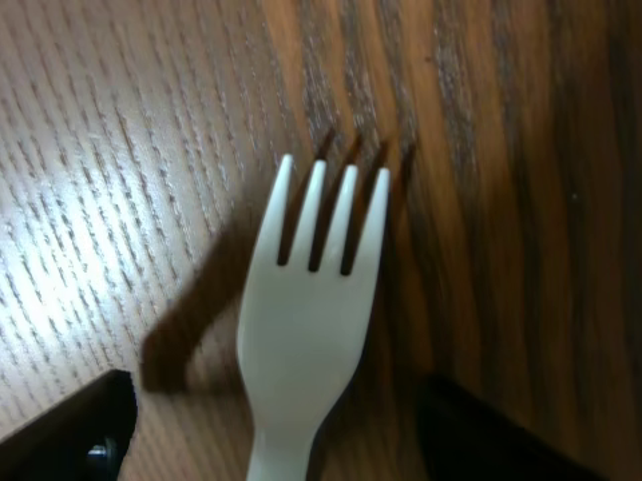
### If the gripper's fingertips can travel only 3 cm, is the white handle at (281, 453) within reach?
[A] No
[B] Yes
B

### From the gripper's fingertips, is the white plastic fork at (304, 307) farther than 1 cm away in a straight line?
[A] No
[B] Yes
B

